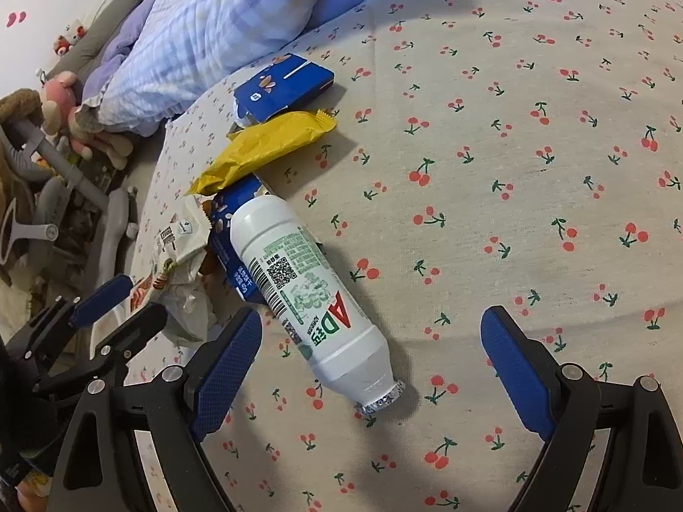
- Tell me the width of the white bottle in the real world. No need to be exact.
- roughly 0.03 meters
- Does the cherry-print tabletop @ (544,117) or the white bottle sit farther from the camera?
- the cherry-print tabletop
